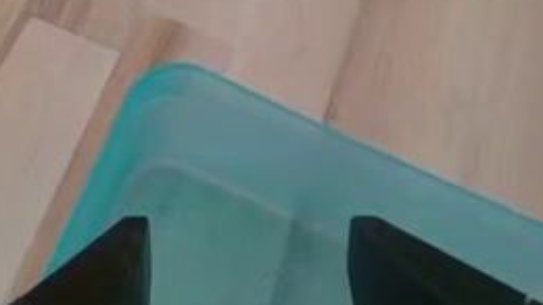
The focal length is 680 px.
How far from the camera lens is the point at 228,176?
0.276 m

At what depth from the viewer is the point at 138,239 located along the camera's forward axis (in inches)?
3.74

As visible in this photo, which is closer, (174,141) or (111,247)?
(111,247)

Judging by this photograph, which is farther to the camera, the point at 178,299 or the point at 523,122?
the point at 523,122

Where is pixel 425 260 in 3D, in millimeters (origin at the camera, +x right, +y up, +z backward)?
(20, -14, -91)

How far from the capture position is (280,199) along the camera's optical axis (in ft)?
0.918

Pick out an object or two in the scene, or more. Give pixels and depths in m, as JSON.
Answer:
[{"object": "teal tray", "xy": [437, 212], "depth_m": 0.247}]

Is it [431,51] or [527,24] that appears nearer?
[431,51]

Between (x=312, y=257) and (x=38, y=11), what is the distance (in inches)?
6.11

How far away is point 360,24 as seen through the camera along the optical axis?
328 mm

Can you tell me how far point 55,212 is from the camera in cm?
25.3

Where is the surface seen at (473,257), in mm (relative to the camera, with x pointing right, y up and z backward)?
(75, -40, -267)

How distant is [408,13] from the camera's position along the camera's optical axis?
339 millimetres

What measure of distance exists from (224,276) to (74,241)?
6.0 cm

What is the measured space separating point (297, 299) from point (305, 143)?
2.78 inches

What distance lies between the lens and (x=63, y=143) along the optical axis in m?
0.263

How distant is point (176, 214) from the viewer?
0.267 meters

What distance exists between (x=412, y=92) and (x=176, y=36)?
0.113m
